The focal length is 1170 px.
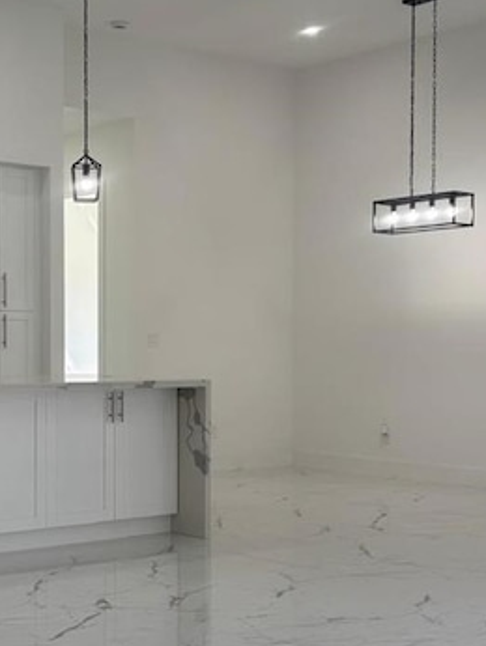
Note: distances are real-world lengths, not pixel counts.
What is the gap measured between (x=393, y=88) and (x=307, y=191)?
1.21m

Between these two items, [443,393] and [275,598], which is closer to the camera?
[275,598]

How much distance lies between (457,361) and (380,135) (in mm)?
1962

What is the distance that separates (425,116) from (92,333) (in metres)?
3.56

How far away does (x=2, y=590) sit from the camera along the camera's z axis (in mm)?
4949

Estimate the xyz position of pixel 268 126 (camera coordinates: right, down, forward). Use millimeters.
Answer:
(205, -1675, 10068)

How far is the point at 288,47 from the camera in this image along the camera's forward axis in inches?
371

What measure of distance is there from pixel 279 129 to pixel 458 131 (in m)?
1.81

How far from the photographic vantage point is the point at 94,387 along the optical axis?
585 cm

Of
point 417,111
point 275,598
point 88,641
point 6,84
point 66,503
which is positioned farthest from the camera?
point 417,111

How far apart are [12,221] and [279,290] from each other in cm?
297

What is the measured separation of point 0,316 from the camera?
7.80 meters

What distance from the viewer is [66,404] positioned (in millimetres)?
5830

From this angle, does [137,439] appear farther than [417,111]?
No

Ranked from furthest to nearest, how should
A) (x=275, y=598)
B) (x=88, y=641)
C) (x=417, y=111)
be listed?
(x=417, y=111) → (x=275, y=598) → (x=88, y=641)

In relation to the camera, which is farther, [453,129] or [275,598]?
[453,129]

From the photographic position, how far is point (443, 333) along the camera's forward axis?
9016 millimetres

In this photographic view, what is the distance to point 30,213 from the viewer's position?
26.2 feet

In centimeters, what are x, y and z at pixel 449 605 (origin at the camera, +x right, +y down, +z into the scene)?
(83, 115, 476)

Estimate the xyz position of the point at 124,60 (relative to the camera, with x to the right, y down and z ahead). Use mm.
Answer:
(-919, -2017, 9015)

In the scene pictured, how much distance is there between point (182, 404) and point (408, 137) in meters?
3.84

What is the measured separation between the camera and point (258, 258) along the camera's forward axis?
9.98 m

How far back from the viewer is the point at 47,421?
5.77 m
